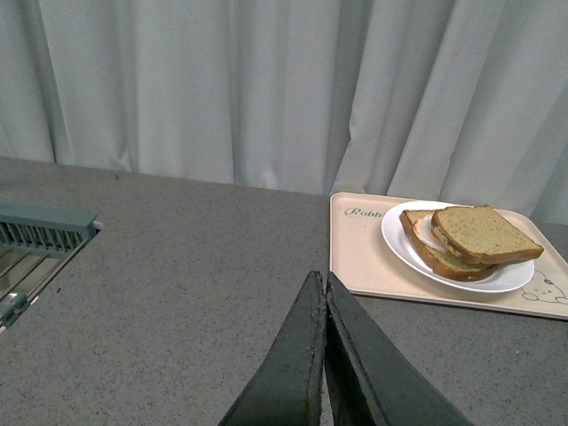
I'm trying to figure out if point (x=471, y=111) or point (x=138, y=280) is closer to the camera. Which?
point (x=138, y=280)
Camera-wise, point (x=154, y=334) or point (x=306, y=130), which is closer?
point (x=154, y=334)
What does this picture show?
A sandwich sits on a white plate on a beige board, on a dark grey speckled surface with a pale curtain behind, a green-grey rack at the left and dark gripper fingers at the bottom.
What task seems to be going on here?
The gripper seems to be handling or serving a sandwich.
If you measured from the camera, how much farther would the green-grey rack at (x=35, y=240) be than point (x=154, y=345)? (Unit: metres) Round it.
0.21 metres
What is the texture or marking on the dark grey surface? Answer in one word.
Speckled
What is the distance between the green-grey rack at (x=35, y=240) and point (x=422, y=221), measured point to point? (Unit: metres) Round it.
0.65 metres
